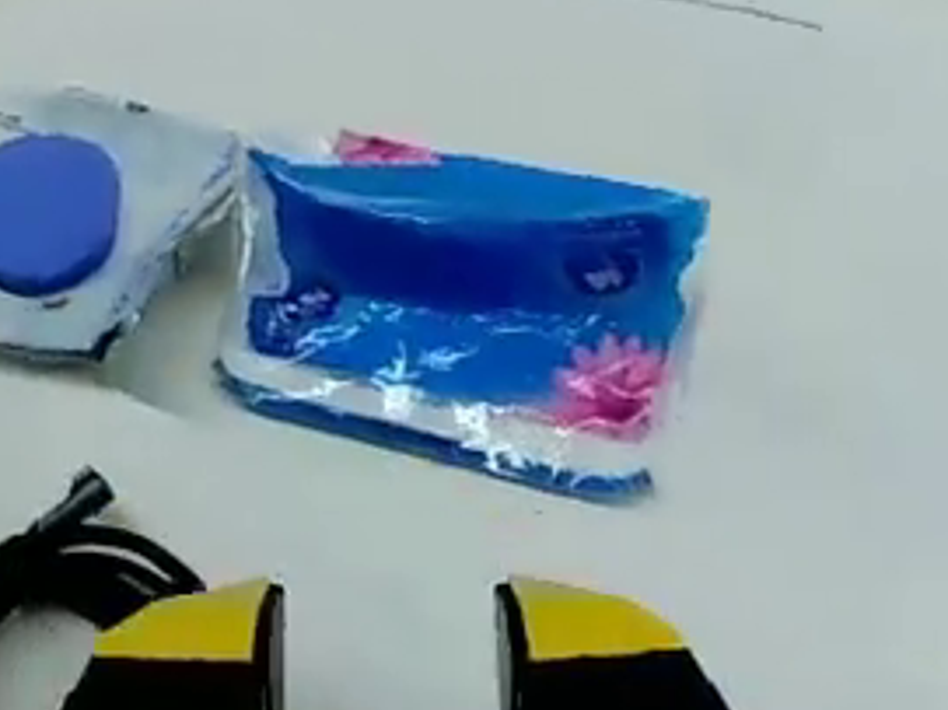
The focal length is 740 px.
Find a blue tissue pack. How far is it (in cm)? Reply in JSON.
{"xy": [480, 313], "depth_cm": 20.3}
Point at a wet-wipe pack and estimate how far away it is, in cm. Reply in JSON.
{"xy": [12, 225], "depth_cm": 25.6}
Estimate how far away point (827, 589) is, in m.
0.146
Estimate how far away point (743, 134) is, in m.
0.252
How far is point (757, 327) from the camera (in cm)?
19.8
